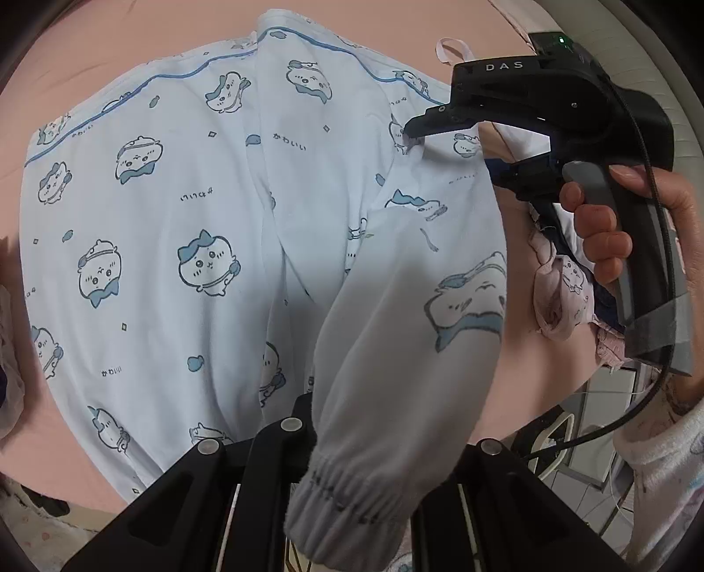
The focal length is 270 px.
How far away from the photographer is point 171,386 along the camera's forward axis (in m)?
0.103

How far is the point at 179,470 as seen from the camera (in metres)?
0.050

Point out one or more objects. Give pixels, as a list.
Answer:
- sleeve (413, 317)
- pink bed (88, 53)

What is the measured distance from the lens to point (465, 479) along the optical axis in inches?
2.35

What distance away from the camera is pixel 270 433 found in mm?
72

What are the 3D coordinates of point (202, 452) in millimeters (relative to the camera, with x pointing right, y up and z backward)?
(-42, -43, -59)

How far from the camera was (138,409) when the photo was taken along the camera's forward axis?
0.095 m

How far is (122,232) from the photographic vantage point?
0.306ft

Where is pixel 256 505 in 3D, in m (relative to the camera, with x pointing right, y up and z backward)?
(-0.021, -0.048, -0.046)

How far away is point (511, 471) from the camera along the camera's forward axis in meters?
0.052

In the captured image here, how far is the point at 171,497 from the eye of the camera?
4.2 centimetres
